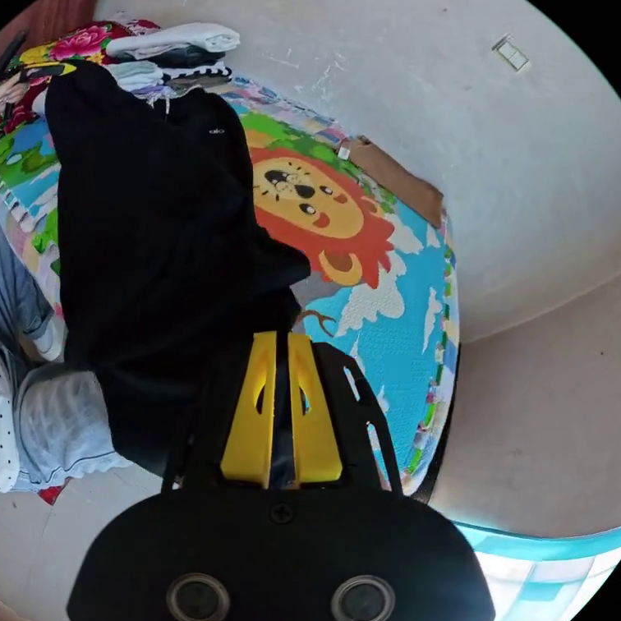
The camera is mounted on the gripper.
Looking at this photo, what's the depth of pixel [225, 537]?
Looks like 3.2 cm.
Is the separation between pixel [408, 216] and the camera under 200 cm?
Yes
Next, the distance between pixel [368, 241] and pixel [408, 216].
Around 29.0 cm.
